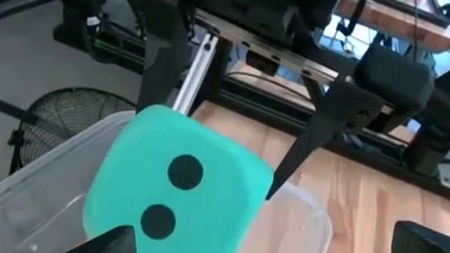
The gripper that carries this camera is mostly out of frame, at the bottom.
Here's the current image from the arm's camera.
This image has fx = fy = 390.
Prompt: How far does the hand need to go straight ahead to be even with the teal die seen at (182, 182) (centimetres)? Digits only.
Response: 7.9

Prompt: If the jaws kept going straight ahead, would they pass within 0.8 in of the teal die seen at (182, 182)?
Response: No.

